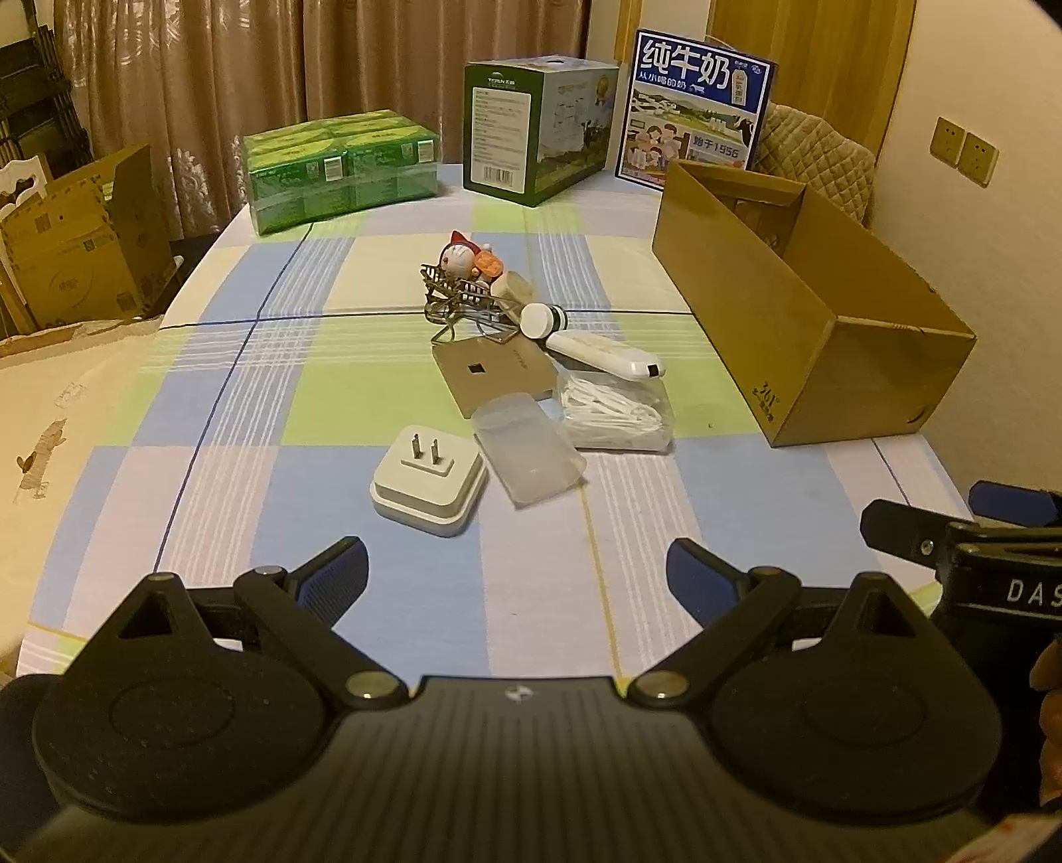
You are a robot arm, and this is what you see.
Planning a pinch grasp on the white plug adapter: how wide is it? Report lengths in mm. Reply in plain English. Answer: About 64 millimeters.
What distance is there between the cardboard box at <831, 336> and the white plug adapter at <429, 480>? Report lengths in mm. Reply in plain English. Answer: ~284 millimeters
How far into the scene is the white plug adapter, counting from the camera? Report lengths in mm. Reply in plain English. Answer: Estimated at 294 millimeters.
